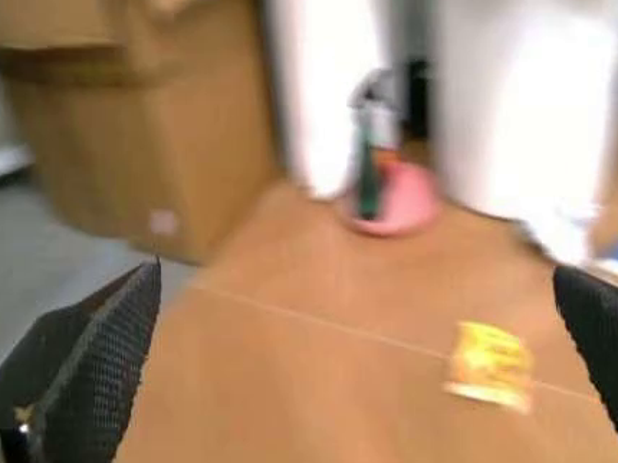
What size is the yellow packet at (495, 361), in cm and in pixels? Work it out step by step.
True size ≈ 10.9 cm
Endpoints: (486, 401), (503, 331)
Size in pixels = √((503 - 486)² + (401 - 331)²) = 72 px
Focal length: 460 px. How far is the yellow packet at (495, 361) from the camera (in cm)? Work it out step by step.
Depth = focal length · true size / size in pixels = 460 · 10.9 / 72 = 69.6 cm
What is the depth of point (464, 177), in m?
0.946
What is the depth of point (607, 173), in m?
0.974
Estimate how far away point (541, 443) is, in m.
0.613
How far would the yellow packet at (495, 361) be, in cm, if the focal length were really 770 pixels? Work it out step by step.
Depth = focal length · true size / size in pixels = 770 · 10.9 / 72 = 116.6 cm
